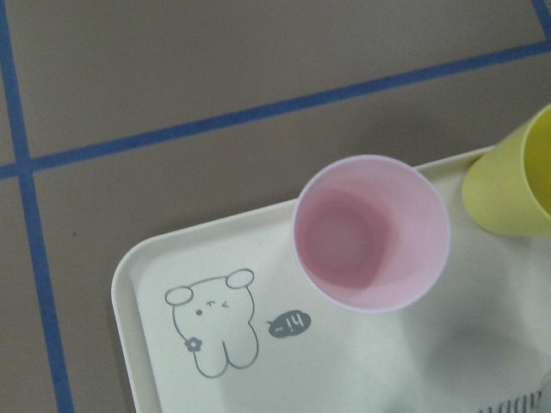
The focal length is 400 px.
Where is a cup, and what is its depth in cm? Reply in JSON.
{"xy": [372, 230], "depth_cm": 26.8}
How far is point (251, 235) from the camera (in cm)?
27.0
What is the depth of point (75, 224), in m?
0.270
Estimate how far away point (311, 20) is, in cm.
29.9
